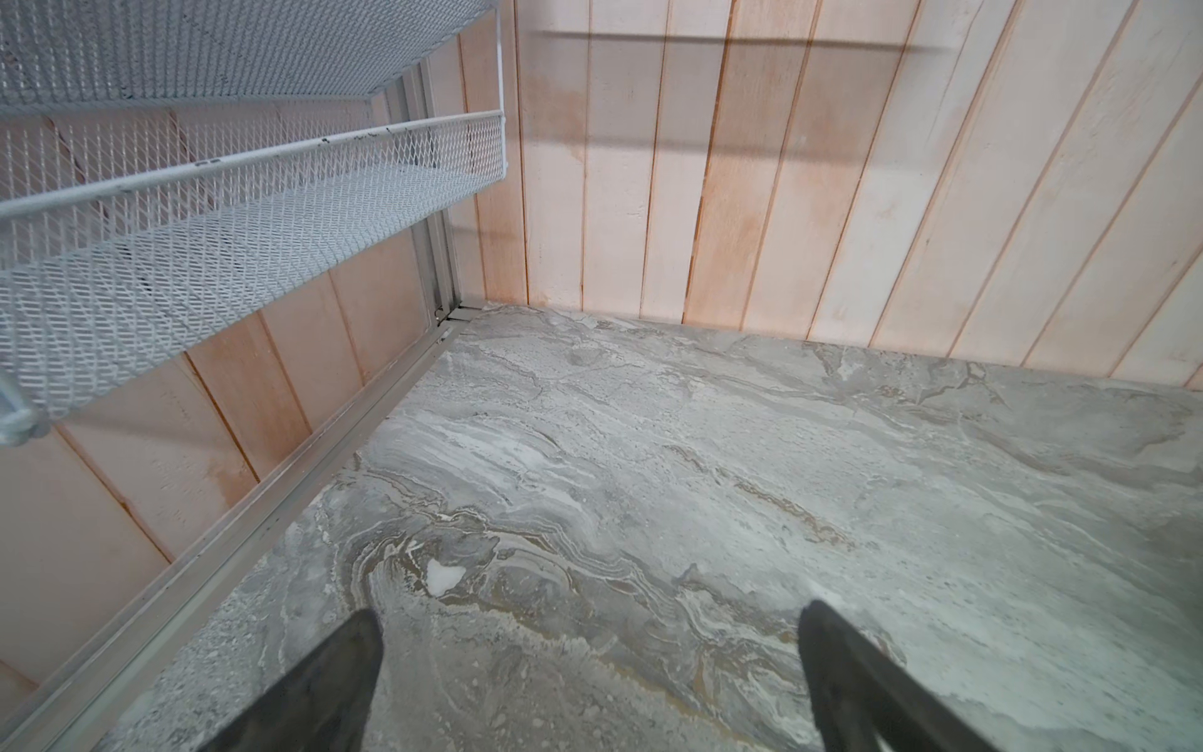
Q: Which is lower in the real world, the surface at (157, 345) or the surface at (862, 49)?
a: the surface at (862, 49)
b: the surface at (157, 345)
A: b
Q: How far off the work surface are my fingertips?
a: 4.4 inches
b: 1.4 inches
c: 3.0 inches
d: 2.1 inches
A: a
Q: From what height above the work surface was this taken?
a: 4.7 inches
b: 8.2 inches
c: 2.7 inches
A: b
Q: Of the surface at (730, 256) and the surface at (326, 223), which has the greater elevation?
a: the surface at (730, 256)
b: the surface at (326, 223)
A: b
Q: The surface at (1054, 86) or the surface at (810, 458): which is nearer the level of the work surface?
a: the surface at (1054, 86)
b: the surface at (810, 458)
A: b
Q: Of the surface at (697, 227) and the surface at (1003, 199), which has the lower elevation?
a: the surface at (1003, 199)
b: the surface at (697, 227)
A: b
